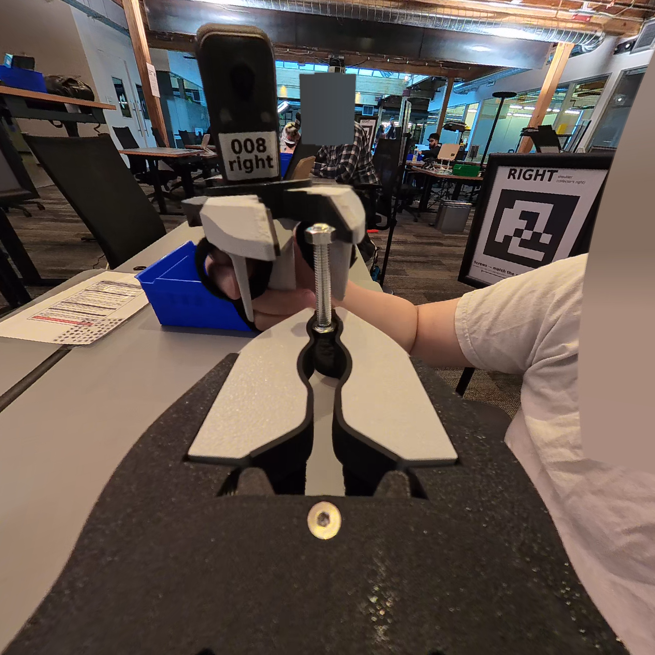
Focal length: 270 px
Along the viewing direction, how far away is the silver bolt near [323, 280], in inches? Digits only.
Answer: 4
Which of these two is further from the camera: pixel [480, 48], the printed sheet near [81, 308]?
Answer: pixel [480, 48]
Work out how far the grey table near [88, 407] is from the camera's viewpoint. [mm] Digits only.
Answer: 361
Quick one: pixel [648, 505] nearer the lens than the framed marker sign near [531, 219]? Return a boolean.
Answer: True
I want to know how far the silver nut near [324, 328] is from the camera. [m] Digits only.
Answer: 0.12
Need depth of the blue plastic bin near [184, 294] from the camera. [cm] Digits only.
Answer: 47
